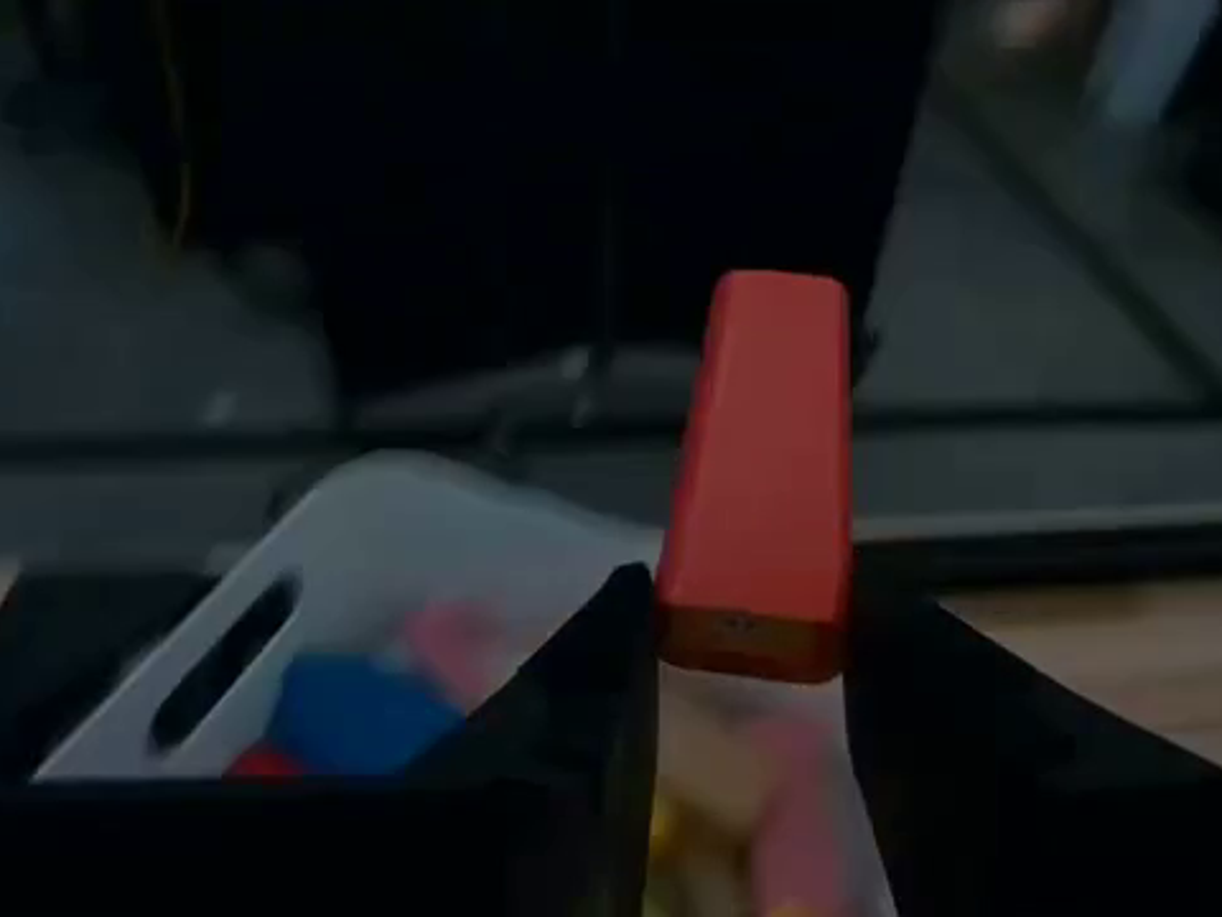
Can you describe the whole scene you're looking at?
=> In a dim view, a long red block is between two dark gripper fingers. Below it is a white container with a slot handle, holding blurry blue, pink, red and yellow items. Behind is a large dark shape against a grey background, with a wood-toned surface at the right.
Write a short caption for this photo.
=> Red block held above a white bin
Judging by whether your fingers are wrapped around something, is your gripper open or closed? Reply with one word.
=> Closed
In the real world, how wide is the red bar block at <759, 459>? Answer in a sentence.
=> That'd be about 2.3 centimeters.
